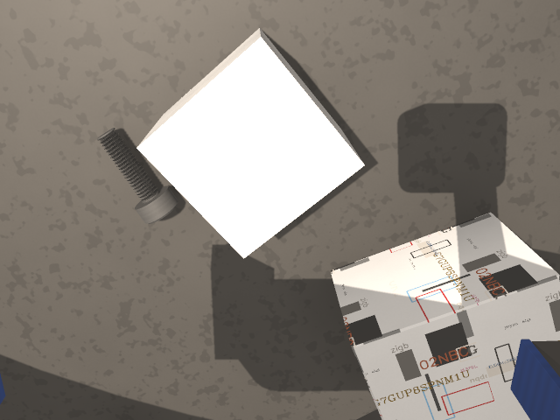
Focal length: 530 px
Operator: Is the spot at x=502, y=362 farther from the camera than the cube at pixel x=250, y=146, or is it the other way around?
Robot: spot at x=502, y=362
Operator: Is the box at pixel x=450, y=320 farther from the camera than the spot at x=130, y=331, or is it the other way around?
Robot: spot at x=130, y=331
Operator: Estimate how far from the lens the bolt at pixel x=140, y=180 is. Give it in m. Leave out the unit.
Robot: 0.242
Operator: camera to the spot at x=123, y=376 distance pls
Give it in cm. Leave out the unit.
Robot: 29.8
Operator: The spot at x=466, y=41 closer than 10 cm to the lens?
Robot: nope
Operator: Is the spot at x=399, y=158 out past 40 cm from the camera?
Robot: nope
